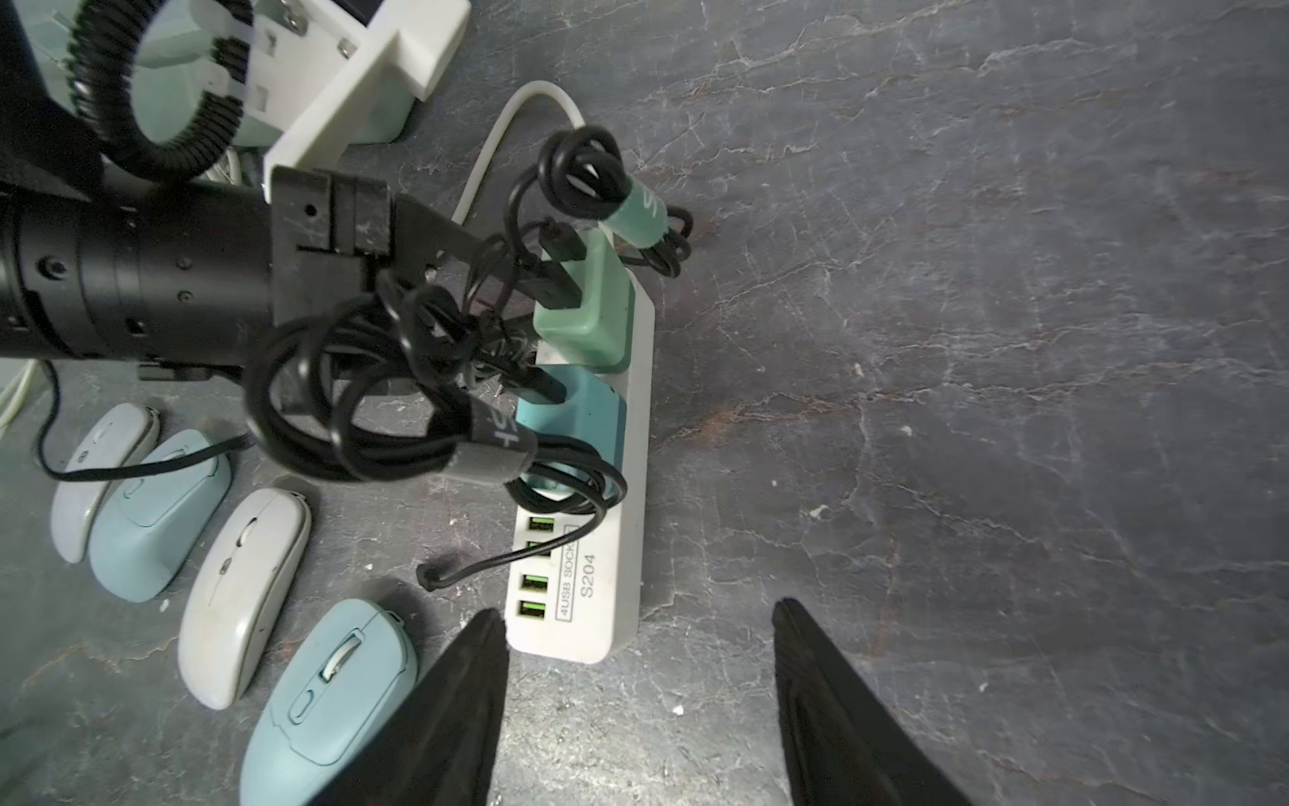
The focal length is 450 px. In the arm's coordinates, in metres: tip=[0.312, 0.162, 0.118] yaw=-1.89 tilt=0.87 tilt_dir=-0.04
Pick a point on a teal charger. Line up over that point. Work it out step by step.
Teal charger: pixel (588, 418)
Going straight down, the gripper lands at: (716, 610)
Error right in the picture ≈ -0.028 m
Error up in the picture ≈ 0.060 m
Picture right, in the arm's axes = (cos(yaw), sin(yaw)) = (cos(-1.89), sin(-1.89)) = (-0.314, -0.949)
Picture up, in the arm's axes = (-sin(yaw), cos(yaw)) = (0.949, -0.314)
Move = error right · picture right + error up · picture up = -0.028 · (-0.314, -0.949) + 0.060 · (0.949, -0.314) = (0.066, 0.008) m
New position = tip + move = (0.312, 0.162) + (0.066, 0.008) = (0.378, 0.170) m
Distance to move = √(0.066² + 0.008²) = 0.066 m
Already lined up (within 0.02 m)? 0.066 ≥ 0.02, so no
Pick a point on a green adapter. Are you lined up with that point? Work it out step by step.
Green adapter: pixel (588, 331)
Going straight down, the gripper lands at: (716, 610)
Error right in the picture ≈ -0.027 m
Error up in the picture ≈ 0.088 m
Picture right, in the arm's axes = (cos(yaw), sin(yaw)) = (cos(-1.89), sin(-1.89)) = (-0.314, -0.949)
Picture up, in the arm's axes = (-sin(yaw), cos(yaw)) = (0.949, -0.314)
Move = error right · picture right + error up · picture up = -0.027 · (-0.314, -0.949) + 0.088 · (0.949, -0.314) = (0.092, -0.002) m
New position = tip + move = (0.312, 0.162) + (0.092, -0.002) = (0.404, 0.160) m
Distance to move = √(0.092² + (-0.002)²) = 0.092 m
Lined up (within 0.02 m)? 0.092 ≥ 0.02, so no
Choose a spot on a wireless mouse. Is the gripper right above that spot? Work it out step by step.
Wireless mouse: pixel (248, 569)
Going straight down, the gripper lands at: (716, 610)
Error right in the picture ≈ -0.255 m
Error up in the picture ≈ 0.015 m
Picture right, in the arm's axes = (cos(yaw), sin(yaw)) = (cos(-1.89), sin(-1.89)) = (-0.314, -0.949)
Picture up, in the arm's axes = (-sin(yaw), cos(yaw)) = (0.949, -0.314)
Move = error right · picture right + error up · picture up = -0.255 · (-0.314, -0.949) + 0.015 · (0.949, -0.314) = (0.094, 0.237) m
New position = tip + move = (0.312, 0.162) + (0.094, 0.237) = (0.406, 0.399) m
Distance to move = √(0.094² + 0.237²) = 0.255 m
Lined up (within 0.02 m)? 0.255 ≥ 0.02, so no
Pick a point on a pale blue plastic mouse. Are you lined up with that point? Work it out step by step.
Pale blue plastic mouse: pixel (154, 516)
Going straight down, the gripper lands at: (716, 610)
Error right in the picture ≈ -0.342 m
Error up in the picture ≈ 0.043 m
Picture right, in the arm's axes = (cos(yaw), sin(yaw)) = (cos(-1.89), sin(-1.89)) = (-0.314, -0.949)
Picture up, in the arm's axes = (-sin(yaw), cos(yaw)) = (0.949, -0.314)
Move = error right · picture right + error up · picture up = -0.342 · (-0.314, -0.949) + 0.043 · (0.949, -0.314) = (0.148, 0.311) m
New position = tip + move = (0.312, 0.162) + (0.148, 0.311) = (0.460, 0.473) m
Distance to move = √(0.148² + 0.311²) = 0.344 m
Lined up (within 0.02 m)? 0.344 ≥ 0.02, so no
